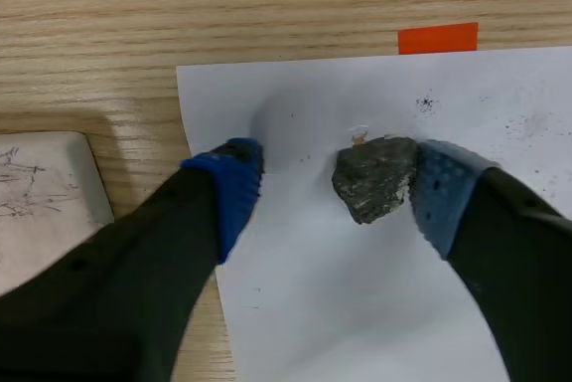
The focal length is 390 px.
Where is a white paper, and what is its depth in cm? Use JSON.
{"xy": [334, 299], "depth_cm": 14.6}
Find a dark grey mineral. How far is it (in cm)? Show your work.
Location: (373, 172)
Opposite edges: (374, 139), (374, 219)
Apparent span = 219 - 139 = 80 px
True span ~ 2.4 cm
Depth = focal length * true span / apparent span = 390 * 2.4 / 80 = 11.7 cm
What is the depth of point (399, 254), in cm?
13.5
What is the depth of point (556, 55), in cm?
10.2
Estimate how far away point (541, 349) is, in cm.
7.9
